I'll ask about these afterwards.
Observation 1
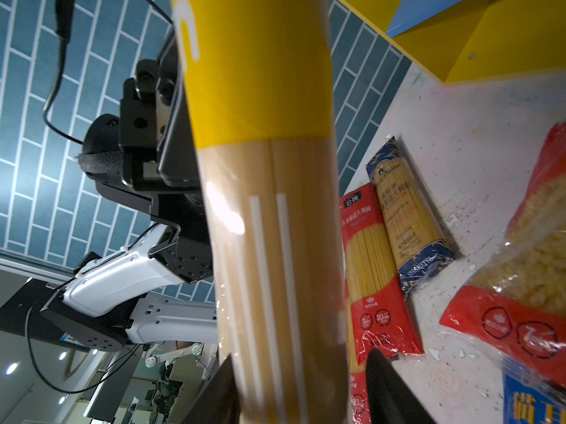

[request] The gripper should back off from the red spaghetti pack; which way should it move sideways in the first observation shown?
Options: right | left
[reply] left
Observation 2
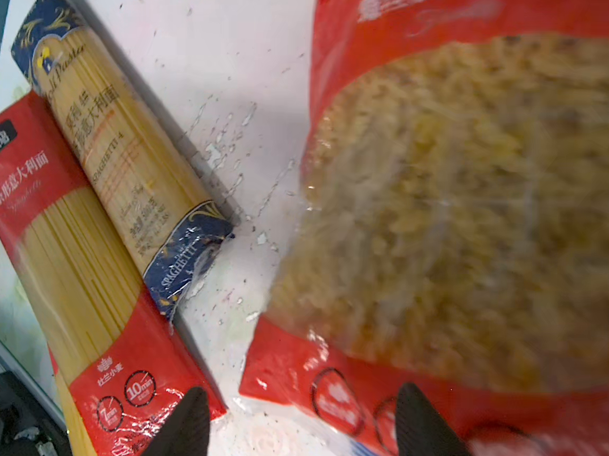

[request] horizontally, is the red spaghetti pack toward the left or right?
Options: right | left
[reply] left
